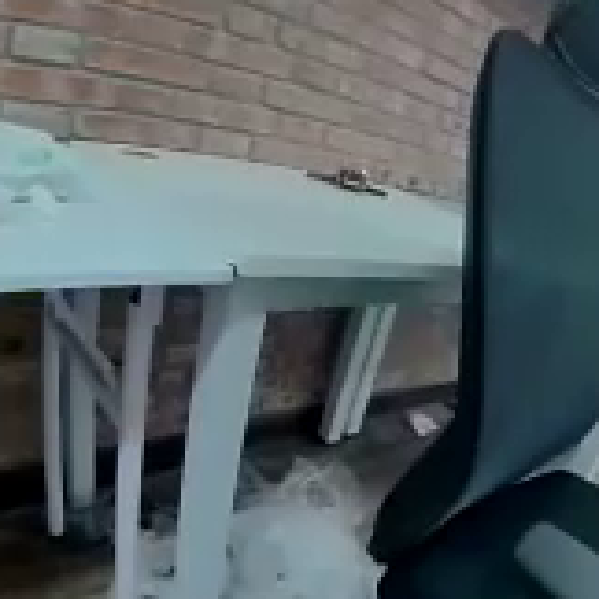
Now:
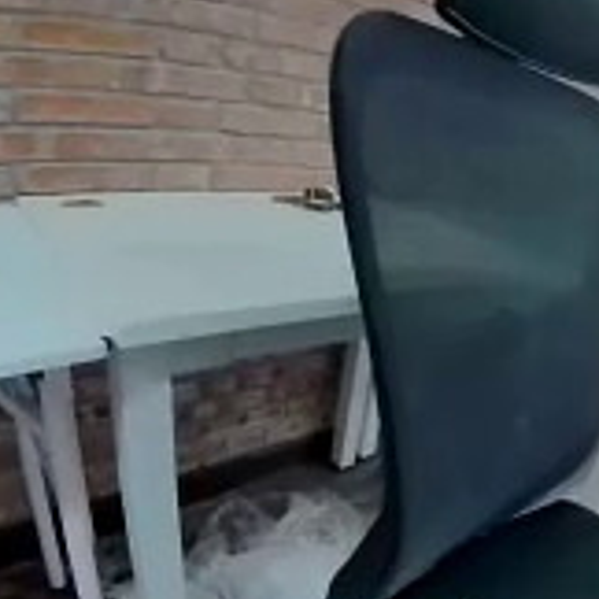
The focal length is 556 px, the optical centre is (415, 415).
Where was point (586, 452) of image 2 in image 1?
[586, 430]
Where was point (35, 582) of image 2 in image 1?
[33, 528]
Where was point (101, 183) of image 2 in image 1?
[152, 137]
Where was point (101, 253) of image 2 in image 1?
[186, 197]
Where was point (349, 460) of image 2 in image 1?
[336, 436]
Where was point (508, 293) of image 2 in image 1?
[561, 273]
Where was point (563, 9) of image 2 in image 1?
out of view
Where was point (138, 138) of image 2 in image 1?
[192, 101]
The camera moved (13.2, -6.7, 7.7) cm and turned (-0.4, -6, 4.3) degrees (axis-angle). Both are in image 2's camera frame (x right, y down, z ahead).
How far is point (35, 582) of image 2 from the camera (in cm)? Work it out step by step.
Same point in image 1: (33, 528)
Lens distortion: too large to triangulate
Estimated depth ≈ 101.0 cm
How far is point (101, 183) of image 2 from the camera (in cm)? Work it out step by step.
Same point in image 1: (152, 137)
Lens distortion: too large to triangulate
Estimated depth ≈ 85.5 cm
